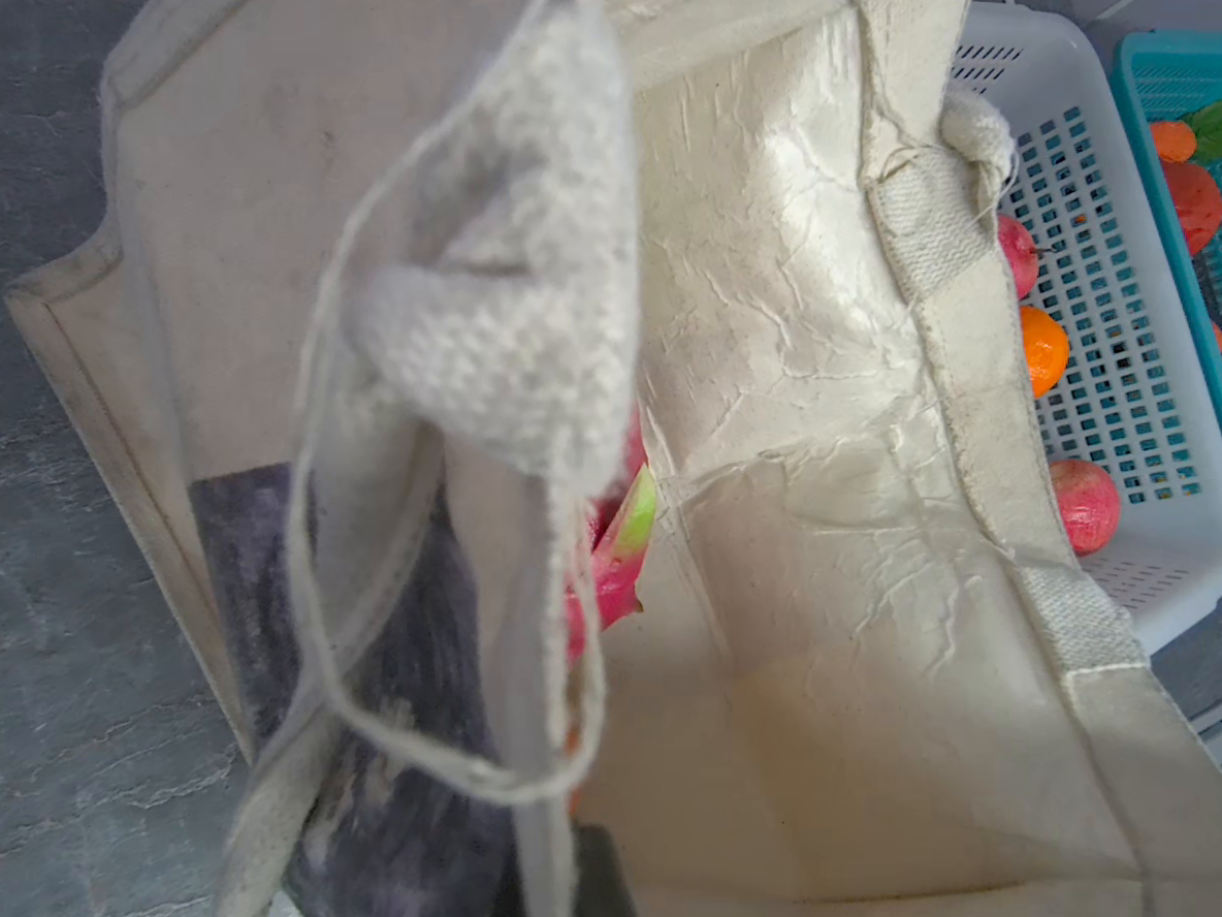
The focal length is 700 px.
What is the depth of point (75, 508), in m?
0.28
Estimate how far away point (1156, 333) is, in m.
0.44
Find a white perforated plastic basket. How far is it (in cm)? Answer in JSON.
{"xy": [1129, 414], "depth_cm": 45.9}
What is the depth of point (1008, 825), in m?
0.24
